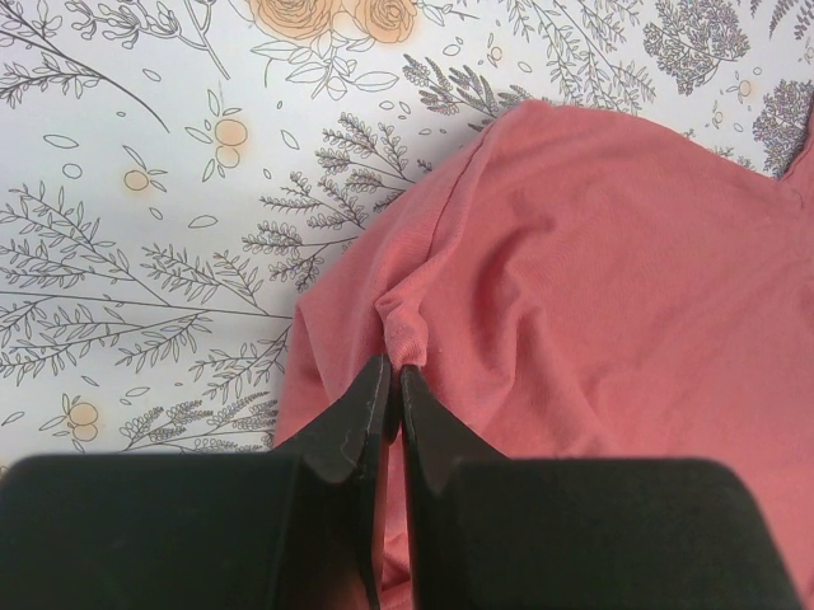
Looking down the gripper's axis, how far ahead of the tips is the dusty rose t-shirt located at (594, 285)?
98 millimetres
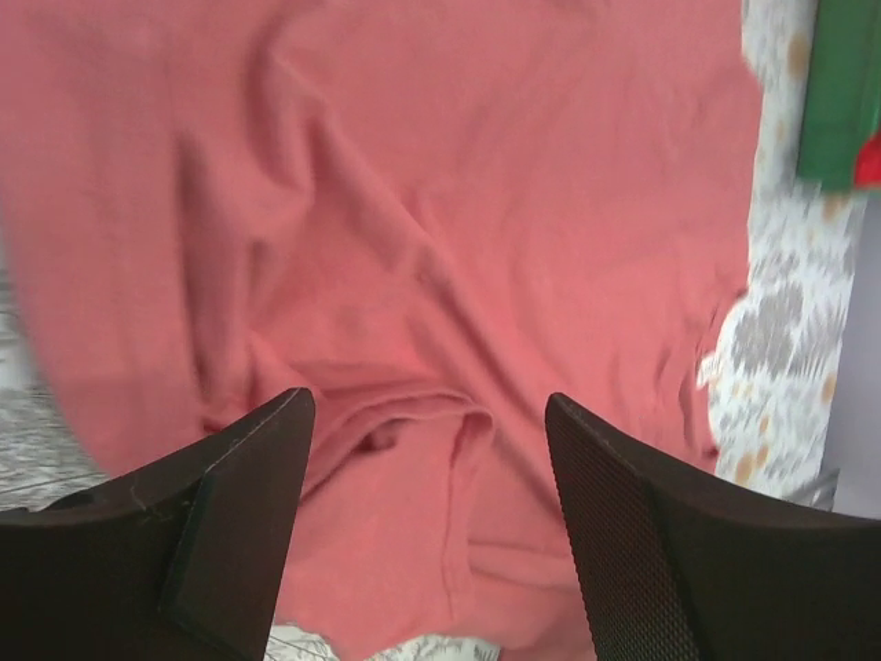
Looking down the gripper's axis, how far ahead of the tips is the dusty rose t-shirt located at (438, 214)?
147 millimetres
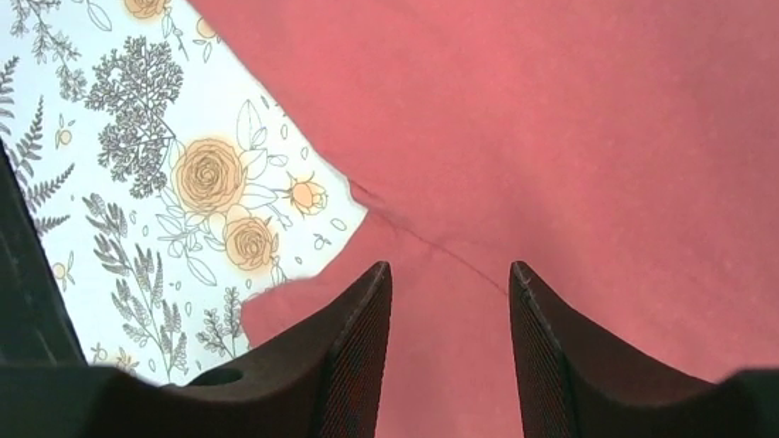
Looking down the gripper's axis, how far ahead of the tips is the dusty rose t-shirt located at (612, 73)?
123 millimetres
